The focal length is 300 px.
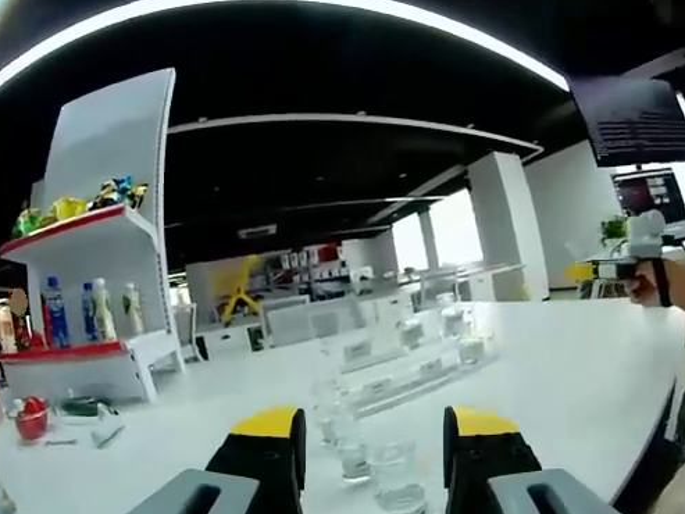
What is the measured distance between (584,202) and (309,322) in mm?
4978

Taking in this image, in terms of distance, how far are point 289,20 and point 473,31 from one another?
139.3 cm

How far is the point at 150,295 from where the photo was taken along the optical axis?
2.962 ft

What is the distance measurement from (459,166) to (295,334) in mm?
4695

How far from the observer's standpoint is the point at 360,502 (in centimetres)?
22.1

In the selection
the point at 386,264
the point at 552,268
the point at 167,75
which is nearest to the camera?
the point at 167,75

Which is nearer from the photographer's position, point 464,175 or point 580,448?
point 580,448

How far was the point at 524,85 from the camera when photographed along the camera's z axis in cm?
257.0

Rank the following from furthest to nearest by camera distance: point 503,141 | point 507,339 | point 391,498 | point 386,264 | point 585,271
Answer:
point 386,264 → point 503,141 → point 507,339 → point 585,271 → point 391,498

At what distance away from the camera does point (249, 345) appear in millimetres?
2403

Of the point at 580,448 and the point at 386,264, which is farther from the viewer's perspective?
the point at 386,264

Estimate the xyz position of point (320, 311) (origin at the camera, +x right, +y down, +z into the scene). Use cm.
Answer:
(-10.6, 25.6, 136.2)

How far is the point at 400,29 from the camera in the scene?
193.4 cm

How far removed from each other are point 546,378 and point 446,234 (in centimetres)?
548.1

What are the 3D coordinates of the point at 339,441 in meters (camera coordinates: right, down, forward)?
(-0.008, 0.197, 0.272)

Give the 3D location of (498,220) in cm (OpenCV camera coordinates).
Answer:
(246.7, -60.9, 420.1)

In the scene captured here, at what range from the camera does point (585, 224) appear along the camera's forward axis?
3.700m

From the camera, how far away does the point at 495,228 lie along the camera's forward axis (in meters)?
4.281

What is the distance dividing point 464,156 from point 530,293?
2.511m

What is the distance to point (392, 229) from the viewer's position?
615.0 centimetres

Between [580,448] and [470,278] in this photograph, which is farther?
[470,278]

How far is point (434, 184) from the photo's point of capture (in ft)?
17.721

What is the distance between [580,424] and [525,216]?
185.79 inches
